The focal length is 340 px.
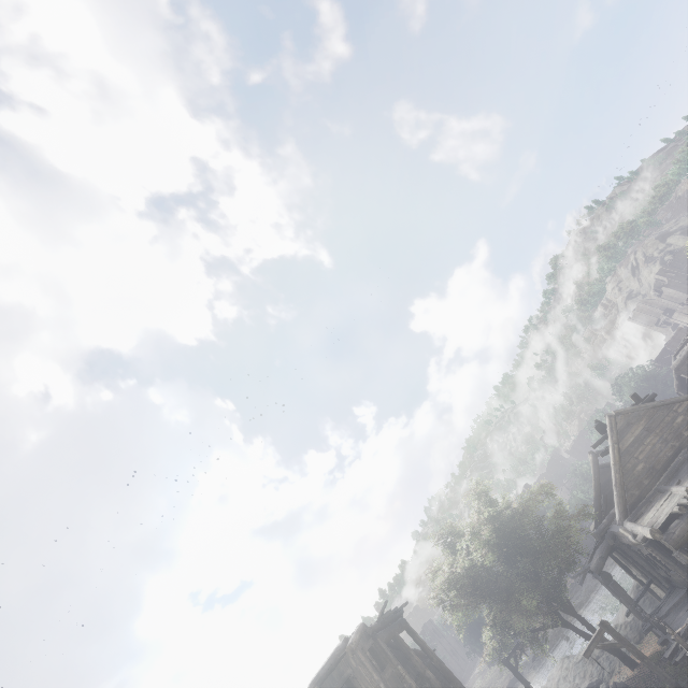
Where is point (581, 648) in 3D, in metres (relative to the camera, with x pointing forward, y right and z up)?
(40.28, 27.76, -35.69)

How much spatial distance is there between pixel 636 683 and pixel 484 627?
11.0m

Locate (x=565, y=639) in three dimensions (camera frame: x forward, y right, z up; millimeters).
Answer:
(43656, 28172, -37449)

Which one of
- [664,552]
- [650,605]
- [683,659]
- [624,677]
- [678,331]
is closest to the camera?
[683,659]

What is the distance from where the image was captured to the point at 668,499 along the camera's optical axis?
47.1ft

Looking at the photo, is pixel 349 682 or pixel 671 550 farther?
pixel 349 682

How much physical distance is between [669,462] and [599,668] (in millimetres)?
20733

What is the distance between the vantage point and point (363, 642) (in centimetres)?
1648

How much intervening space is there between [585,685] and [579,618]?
6.60m

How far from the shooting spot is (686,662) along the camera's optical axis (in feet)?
52.1

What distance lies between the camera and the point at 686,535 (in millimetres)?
12977

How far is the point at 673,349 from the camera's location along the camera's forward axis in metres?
58.3

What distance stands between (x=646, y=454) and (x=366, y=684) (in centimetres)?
1657

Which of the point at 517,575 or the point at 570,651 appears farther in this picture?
the point at 570,651

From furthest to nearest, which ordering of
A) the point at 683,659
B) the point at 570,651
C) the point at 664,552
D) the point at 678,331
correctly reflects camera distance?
the point at 678,331 > the point at 570,651 > the point at 664,552 > the point at 683,659

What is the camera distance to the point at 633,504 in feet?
52.3

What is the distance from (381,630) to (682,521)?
50.3 feet

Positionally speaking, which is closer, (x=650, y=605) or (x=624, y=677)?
(x=624, y=677)

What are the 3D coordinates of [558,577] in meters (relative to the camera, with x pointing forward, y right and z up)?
(22.50, 14.03, -15.29)

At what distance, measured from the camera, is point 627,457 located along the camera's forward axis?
1678 centimetres

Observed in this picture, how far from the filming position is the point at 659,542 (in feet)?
48.4

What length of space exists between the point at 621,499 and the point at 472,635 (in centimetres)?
5539

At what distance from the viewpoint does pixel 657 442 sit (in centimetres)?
1653
